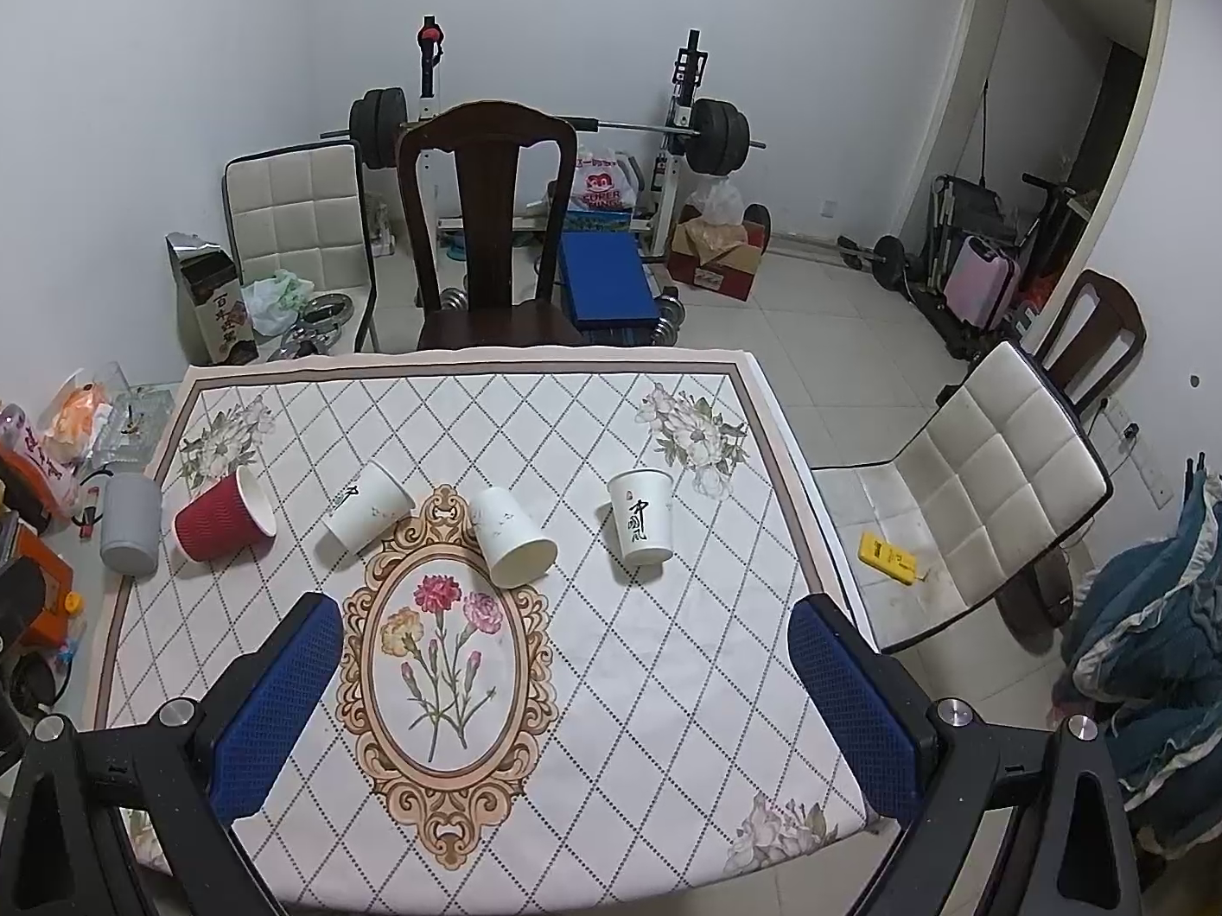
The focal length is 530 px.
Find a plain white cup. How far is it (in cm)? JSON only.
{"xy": [514, 537], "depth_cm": 50.3}
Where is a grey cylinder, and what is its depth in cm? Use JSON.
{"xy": [131, 524], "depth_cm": 45.8}
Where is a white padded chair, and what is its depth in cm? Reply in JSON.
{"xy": [994, 480], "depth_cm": 80.3}
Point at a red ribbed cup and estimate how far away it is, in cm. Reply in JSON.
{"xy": [226, 517], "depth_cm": 48.1}
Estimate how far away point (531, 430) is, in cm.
67.7
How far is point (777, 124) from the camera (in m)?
2.05
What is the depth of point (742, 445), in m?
0.69
